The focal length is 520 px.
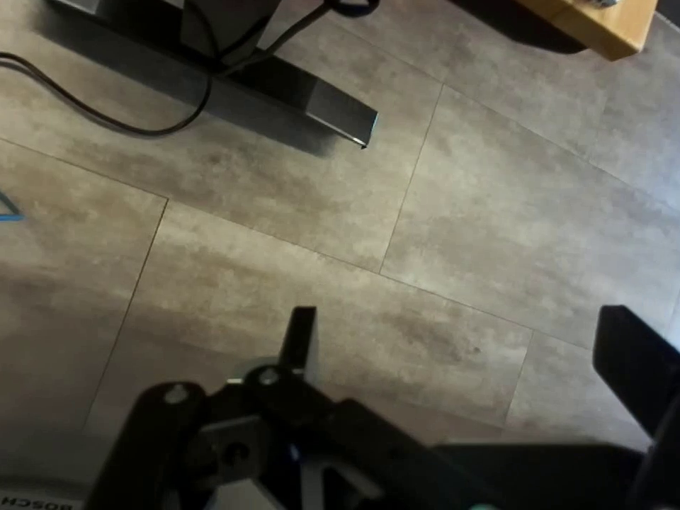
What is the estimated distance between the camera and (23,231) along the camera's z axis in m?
0.929

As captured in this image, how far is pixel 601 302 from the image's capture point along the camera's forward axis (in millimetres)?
1343

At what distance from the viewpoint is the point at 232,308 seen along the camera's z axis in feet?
3.447

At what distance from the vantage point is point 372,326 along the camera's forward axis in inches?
45.09

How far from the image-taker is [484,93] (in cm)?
119.5

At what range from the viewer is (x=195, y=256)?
3.359 ft

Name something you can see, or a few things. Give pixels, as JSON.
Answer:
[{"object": "strip edge lettered BOSCH", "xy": [36, 503]}]

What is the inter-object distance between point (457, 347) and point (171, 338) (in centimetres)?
63.4

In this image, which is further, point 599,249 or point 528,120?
point 599,249

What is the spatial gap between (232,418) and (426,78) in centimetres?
114.1

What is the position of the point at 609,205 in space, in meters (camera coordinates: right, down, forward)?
(0.706, -0.131, 1.334)

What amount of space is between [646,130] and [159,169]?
1.225 m

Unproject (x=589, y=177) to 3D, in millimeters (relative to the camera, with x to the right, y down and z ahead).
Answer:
(640, -199, 1308)

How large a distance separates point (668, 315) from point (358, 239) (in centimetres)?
95.2

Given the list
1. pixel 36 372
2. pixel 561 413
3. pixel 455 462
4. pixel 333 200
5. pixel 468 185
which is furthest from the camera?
pixel 561 413

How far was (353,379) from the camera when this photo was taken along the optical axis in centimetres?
113.6

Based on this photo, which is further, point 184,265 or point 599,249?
point 599,249

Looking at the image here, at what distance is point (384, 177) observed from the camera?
1134 mm
